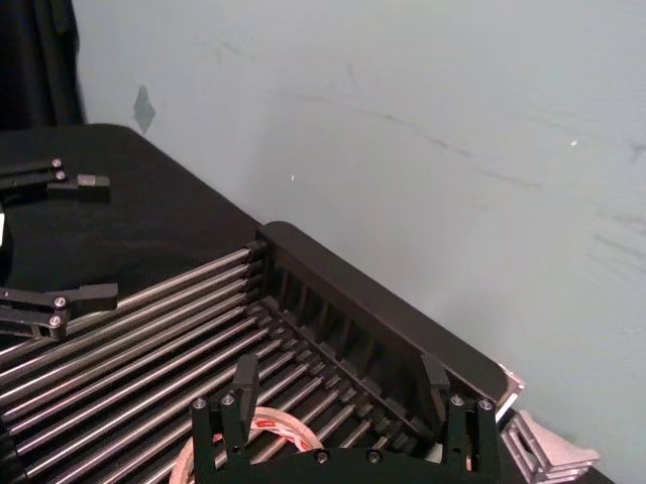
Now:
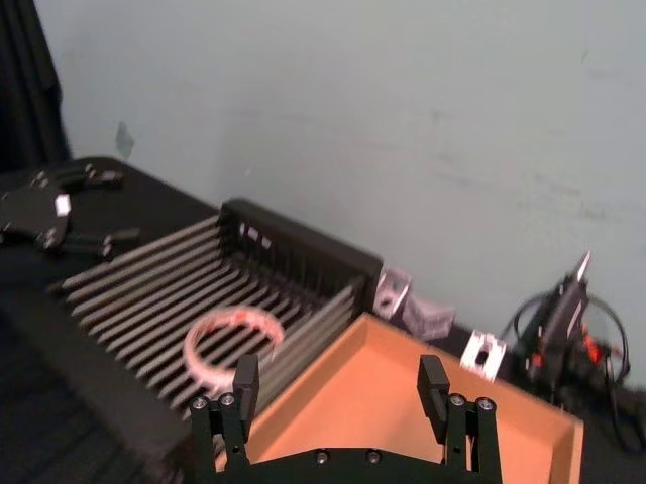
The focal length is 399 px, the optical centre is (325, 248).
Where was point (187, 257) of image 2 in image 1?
[195, 305]
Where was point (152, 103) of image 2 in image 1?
[181, 67]
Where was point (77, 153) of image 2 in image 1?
[90, 117]
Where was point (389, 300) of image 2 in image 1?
hidden
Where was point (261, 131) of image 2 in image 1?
[323, 126]
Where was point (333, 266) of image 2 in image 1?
[421, 368]
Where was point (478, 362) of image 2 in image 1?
out of view
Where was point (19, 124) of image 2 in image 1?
[26, 73]
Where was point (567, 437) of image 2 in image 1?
out of view
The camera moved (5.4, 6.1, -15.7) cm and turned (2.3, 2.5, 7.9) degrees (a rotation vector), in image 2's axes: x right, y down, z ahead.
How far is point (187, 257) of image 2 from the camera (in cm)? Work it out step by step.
Match in image 1: (195, 305)
Lens distortion: small
With the camera's turn undone = (195, 305) rotated by (-2.3, -2.5, -7.9) degrees = (185, 341)
Parallax in y = 341 − 257 = 84 px
Pixels from centre = 341 − 248 = 93 px
Depth = (focal length × move down − pixels from centre × move ahead) ÷ parallax = (399 × 6.1 − 93 × (-15.7)) ÷ 84 = (2433.9 − (-1460.1)) ÷ 84 = 3894 ÷ 84 = 46.4 cm
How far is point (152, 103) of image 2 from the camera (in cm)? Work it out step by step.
Match in image 1: (181, 67)
Lens distortion: small
With the camera's turn undone = (181, 67) rotated by (-2.3, -2.5, -7.9) degrees = (141, 105)
Parallax in x = 141 − 152 = -11 px
Pixels from centre = 141 − 325 = -184 px
Depth = (focal length × move right − pixels from centre × move ahead) ÷ parallax = (399 × 5.4 − (-184) × (-15.7)) ÷ (-11) = (2154.6 − 2888.8) ÷ (-11) = -734.2 ÷ (-11) = 66.7 cm
